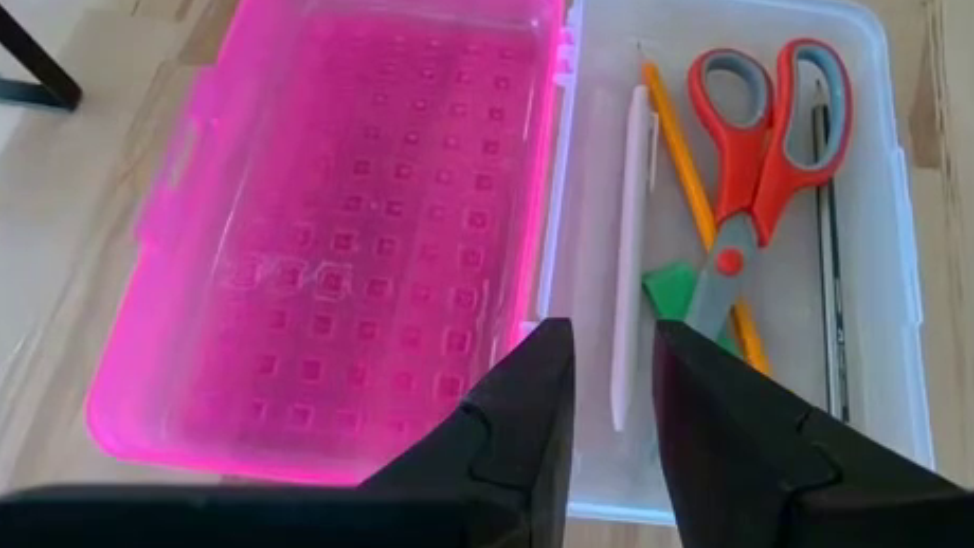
**Question:** If the robot collected items in top-down order as shown in the photo, which of the green eraser at (674, 288) or the orange pencil at (682, 170) would be collected earlier?
**Answer:** The orange pencil

**Question:** Should someone behind the camera, looking the same way, grab the orange pencil at (682, 170) with their left or right hand to avoid reaching across their body?
**Answer:** Right

**Question:** Which side of centre would the green eraser at (674, 288) appear on in a copy of this photo wrongly mirrored left-to-right once, left or right?
**Answer:** Left

